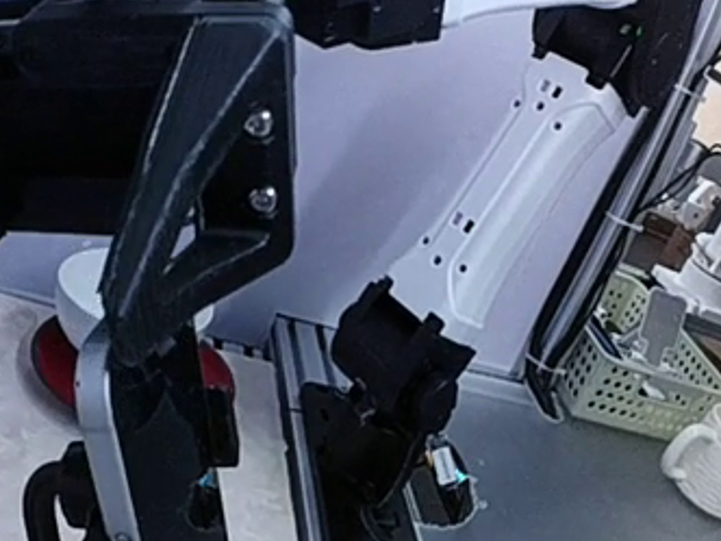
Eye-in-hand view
What's the distance to the surface at (541, 70) from the camera position? Report lengths in centimetres.
Answer:
47.9
Which lies at the greater depth: the surface at (331, 439) or the surface at (554, 303)?
Answer:
surface at (554, 303)
The surface at (515, 118) is how far from the camera? Report lengths in centimetres.
Answer:
48.4
Between the surface at (515, 118) and the surface at (554, 303), how far is it? Report lengths in centimetres.
Answer:
35.2
In this image, is the surface at (239, 118) over 20 centimetres away from the camera? Write 1 for yes and 0 for no.
Answer:
0
Can you tell how far the surface at (372, 127) is from the camera? Report lengths in centimetres.
Answer:
68.7
Compute the depth of the surface at (1, 127) in camera coordinates. Report lengths in centimetres.
Answer:
19.1
How far off is the surface at (331, 439) from the surface at (541, 70)? Report lengths in centimetres.
Answer:
30.0
